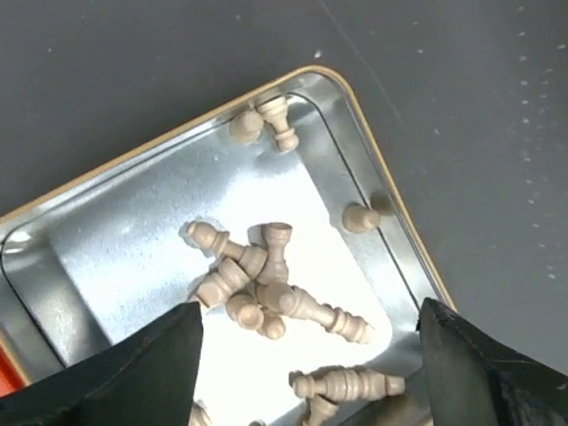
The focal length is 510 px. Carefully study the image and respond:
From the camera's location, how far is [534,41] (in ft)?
1.064

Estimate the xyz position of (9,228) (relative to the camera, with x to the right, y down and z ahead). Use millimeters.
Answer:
(-124, 7, 236)

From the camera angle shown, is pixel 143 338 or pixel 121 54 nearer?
pixel 143 338

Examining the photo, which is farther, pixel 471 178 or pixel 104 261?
pixel 471 178

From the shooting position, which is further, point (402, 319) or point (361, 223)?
point (402, 319)

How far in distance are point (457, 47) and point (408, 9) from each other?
3.8cm

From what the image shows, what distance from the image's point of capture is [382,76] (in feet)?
0.987

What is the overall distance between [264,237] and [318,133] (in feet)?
0.222

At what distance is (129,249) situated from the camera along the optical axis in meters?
0.265

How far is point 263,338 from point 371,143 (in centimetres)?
12.1

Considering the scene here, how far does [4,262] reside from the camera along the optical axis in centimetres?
25.0

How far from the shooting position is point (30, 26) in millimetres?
259

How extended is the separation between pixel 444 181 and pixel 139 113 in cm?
17.9

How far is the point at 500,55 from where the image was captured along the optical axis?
31.9cm

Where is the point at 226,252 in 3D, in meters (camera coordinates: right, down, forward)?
(-0.029, 0.020, 0.264)

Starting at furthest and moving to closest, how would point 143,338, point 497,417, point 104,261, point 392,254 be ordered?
point 392,254, point 104,261, point 143,338, point 497,417

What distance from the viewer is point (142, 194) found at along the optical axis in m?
0.266

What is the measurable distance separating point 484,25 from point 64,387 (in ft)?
1.038

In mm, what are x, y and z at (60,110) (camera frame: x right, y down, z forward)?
(-110, -50, 262)

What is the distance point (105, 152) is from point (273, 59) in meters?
0.102

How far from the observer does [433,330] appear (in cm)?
12.5

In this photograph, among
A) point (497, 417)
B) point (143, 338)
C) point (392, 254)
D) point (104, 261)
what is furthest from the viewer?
point (392, 254)

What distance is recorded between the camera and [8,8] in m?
0.257
